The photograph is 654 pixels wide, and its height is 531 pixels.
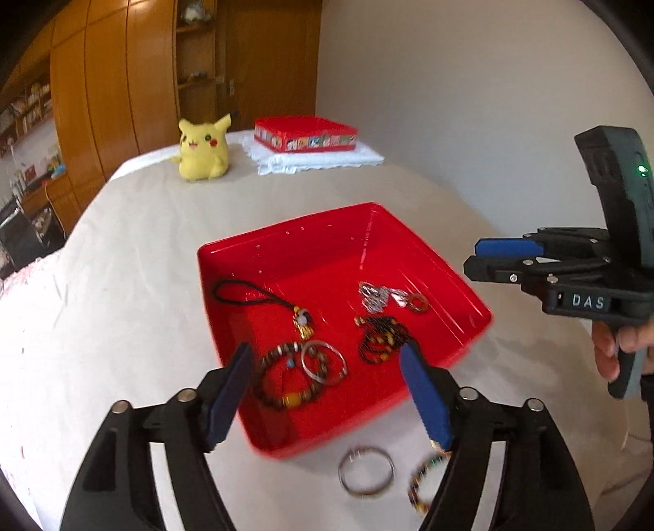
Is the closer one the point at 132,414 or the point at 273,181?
the point at 132,414

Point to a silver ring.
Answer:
[325, 362]

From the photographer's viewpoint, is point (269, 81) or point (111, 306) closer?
point (111, 306)

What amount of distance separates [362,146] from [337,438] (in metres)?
0.752

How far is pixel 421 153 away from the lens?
1223 millimetres

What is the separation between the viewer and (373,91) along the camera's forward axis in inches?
53.71

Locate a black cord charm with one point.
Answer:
(262, 296)

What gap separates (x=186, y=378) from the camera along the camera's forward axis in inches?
8.41

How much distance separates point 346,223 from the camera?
341mm

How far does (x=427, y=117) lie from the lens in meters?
1.073

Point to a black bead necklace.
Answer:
[382,337]

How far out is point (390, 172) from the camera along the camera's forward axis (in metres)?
0.616

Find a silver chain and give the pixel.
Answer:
[374,296]

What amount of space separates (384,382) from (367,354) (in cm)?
3.6

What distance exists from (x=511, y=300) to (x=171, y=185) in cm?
75.5

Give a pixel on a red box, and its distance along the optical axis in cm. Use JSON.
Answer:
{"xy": [305, 133], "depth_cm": 56.3}

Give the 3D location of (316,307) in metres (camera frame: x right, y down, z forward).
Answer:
(-0.013, 0.035, 0.293)

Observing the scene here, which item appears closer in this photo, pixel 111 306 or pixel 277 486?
pixel 277 486

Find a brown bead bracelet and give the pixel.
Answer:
[286,380]

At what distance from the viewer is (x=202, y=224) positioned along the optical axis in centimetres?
39.2

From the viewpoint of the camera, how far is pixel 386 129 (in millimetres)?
1417

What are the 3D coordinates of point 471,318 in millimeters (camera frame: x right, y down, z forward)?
(160, 46, 244)

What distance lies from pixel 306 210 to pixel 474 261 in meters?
0.337
